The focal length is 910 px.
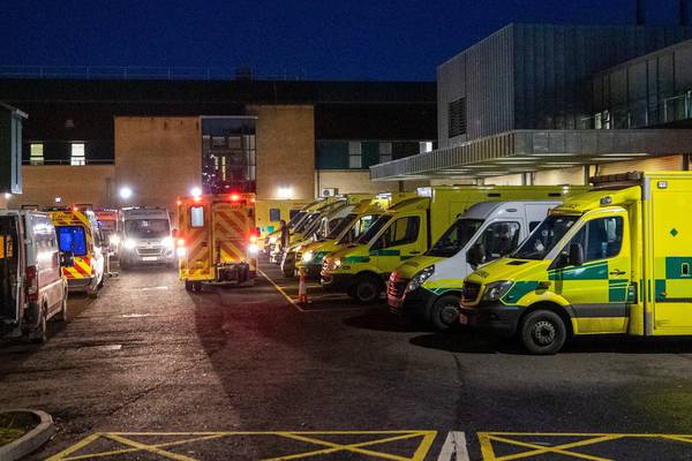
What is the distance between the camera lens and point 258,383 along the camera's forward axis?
436 inches

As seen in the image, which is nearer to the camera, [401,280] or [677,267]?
[677,267]

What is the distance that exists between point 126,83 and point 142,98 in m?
1.69

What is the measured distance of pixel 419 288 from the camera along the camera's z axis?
617 inches

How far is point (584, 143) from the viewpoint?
2683 centimetres

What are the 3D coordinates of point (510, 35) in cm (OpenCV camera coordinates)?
(656, -781, 3634)

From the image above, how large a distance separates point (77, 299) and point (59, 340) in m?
8.08

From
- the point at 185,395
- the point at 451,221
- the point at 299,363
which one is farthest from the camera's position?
the point at 451,221

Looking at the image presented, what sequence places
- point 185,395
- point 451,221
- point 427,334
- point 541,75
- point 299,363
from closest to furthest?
point 185,395 → point 299,363 → point 427,334 → point 451,221 → point 541,75

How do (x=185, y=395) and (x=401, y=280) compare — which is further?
(x=401, y=280)

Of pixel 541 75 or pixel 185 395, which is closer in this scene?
pixel 185 395

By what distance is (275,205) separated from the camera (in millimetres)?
52156

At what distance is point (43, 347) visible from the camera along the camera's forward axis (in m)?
14.6

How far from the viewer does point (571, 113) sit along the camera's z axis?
122 feet

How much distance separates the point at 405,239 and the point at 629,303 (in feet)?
23.7

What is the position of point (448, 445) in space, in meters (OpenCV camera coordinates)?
(0.89, 1.88, 7.96)

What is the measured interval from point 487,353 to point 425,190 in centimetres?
646

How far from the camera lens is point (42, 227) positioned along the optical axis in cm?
1559

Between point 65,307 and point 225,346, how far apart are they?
5.26m

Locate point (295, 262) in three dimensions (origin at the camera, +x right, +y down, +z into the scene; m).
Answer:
(-1.50, 0.95, 27.27)

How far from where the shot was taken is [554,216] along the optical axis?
555 inches

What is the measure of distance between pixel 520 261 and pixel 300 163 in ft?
142

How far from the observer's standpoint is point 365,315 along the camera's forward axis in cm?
1855
